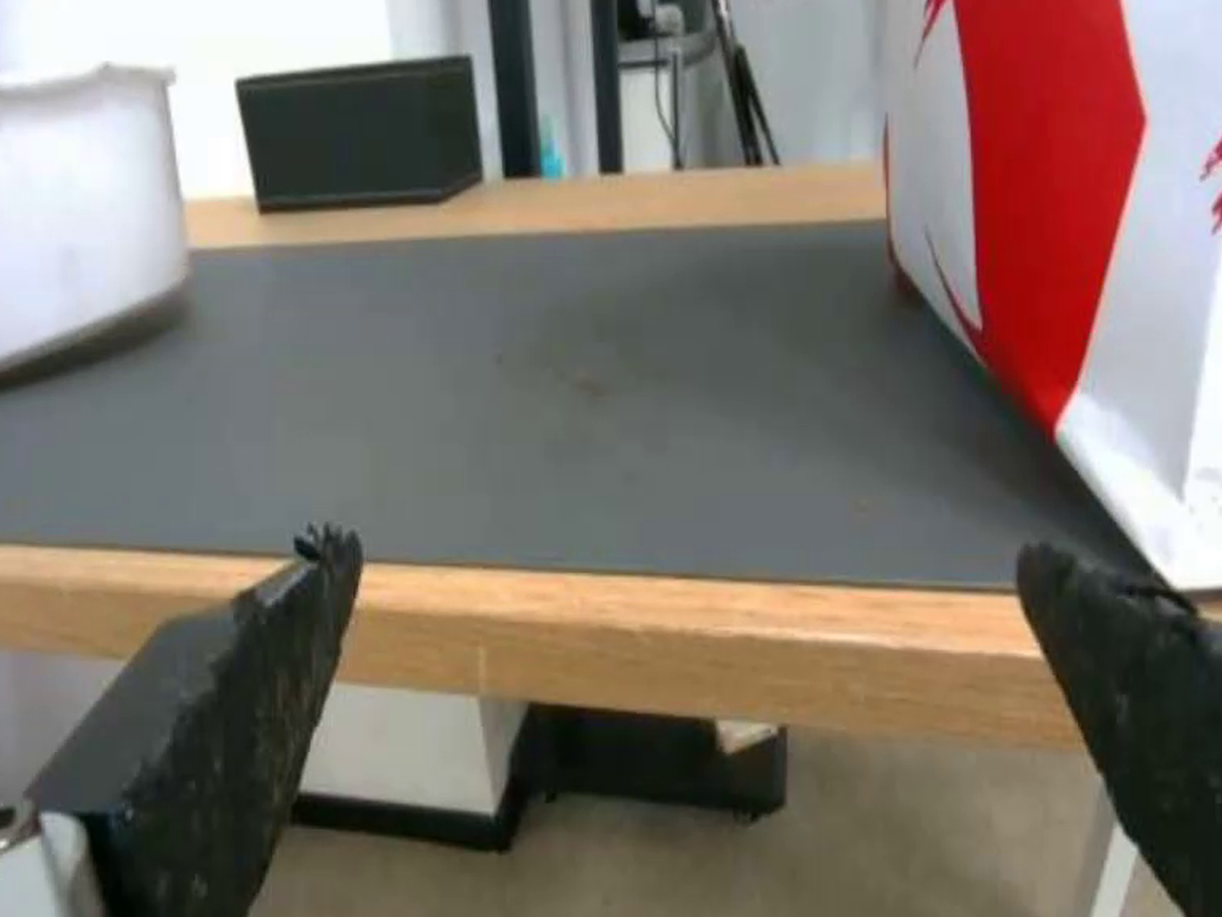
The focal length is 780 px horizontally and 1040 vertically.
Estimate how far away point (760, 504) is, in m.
0.257
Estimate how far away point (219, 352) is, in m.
0.437
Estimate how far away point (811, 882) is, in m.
1.203
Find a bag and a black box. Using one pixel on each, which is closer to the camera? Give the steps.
Bag: pixel (1138, 170), depth ≈ 18.7 cm
Black box: pixel (379, 133), depth ≈ 73.8 cm
Comparison: 18.7 < 73.8
Closer: bag
